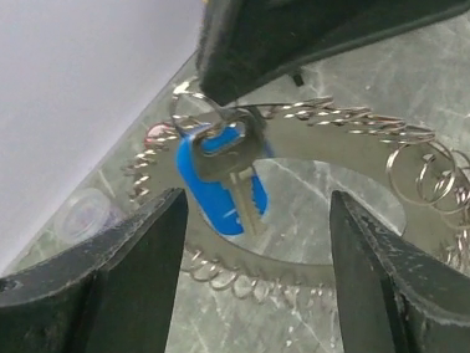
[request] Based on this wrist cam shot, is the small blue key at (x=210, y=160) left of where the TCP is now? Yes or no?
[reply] yes
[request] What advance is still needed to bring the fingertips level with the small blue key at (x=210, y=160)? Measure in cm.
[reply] 1.4 cm
